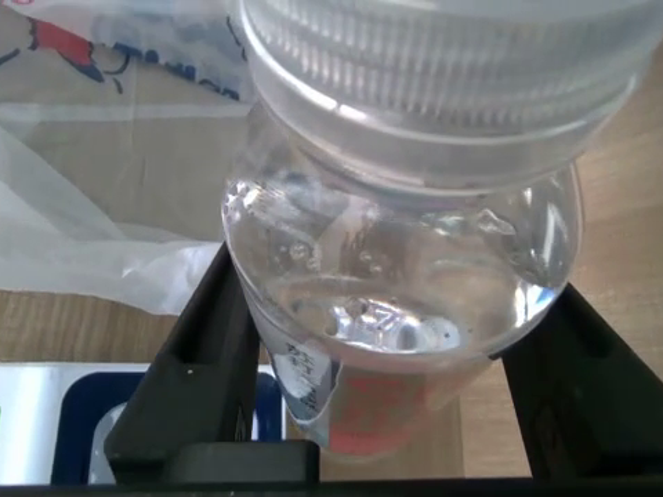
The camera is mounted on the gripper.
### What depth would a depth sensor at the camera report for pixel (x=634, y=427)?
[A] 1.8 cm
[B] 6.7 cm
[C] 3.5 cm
B

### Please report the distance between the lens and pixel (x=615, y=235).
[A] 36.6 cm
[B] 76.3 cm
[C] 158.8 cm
A

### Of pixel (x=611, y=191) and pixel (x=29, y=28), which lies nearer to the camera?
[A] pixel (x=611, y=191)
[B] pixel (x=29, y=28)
B

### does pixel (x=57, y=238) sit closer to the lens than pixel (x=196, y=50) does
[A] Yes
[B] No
A

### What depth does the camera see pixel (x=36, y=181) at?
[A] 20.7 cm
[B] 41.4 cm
A

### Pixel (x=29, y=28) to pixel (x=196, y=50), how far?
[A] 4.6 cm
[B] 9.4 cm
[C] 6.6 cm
B

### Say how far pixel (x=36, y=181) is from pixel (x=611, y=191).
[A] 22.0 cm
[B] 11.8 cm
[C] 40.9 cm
C

